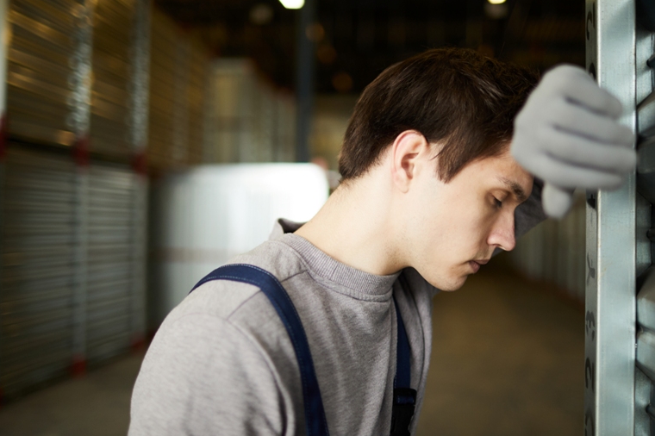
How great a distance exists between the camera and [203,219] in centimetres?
691

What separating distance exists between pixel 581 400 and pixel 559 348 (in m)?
2.00

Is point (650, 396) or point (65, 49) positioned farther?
point (65, 49)

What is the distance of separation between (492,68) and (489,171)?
0.29m

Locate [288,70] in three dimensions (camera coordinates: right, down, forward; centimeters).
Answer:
(-117, -443, 1575)

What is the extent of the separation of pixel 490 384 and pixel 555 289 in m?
8.39

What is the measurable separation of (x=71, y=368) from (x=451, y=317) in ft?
21.2

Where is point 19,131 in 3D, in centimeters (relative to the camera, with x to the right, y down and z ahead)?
(-271, -76, 469)

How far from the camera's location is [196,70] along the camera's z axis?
7817 mm

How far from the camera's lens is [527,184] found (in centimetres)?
135

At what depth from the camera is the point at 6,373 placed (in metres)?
4.69

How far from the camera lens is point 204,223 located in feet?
22.7

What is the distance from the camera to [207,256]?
6.87m

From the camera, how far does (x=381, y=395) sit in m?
1.41

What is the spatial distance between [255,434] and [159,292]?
20.9 ft

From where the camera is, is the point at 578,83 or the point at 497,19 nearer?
the point at 578,83

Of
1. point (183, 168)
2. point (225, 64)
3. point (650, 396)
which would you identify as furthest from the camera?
point (225, 64)

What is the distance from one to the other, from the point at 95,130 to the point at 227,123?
385 centimetres

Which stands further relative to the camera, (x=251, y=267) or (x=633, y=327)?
(x=251, y=267)

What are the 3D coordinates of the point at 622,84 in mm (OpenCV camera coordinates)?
(514, -232, 900)

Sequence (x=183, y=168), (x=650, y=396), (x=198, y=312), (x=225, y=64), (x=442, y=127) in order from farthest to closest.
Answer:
(x=225, y=64) → (x=183, y=168) → (x=442, y=127) → (x=198, y=312) → (x=650, y=396)

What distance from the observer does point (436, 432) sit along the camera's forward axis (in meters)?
4.48

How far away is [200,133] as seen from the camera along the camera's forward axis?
810 centimetres
